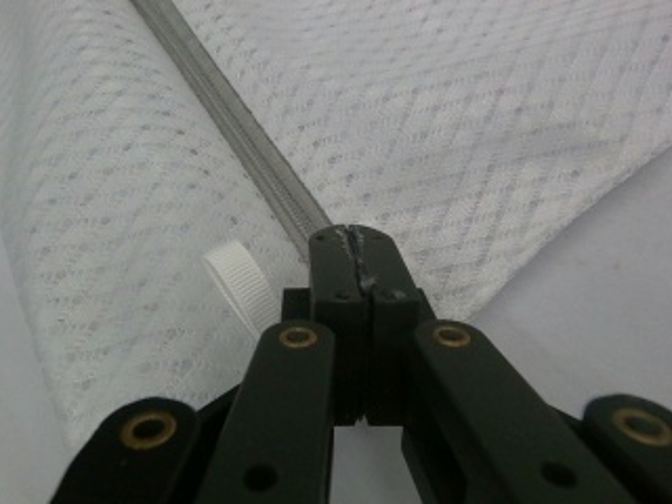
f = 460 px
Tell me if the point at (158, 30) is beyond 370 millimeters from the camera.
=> No
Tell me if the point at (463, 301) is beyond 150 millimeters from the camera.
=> No
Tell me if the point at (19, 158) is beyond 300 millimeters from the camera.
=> No
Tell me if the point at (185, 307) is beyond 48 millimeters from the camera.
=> Yes
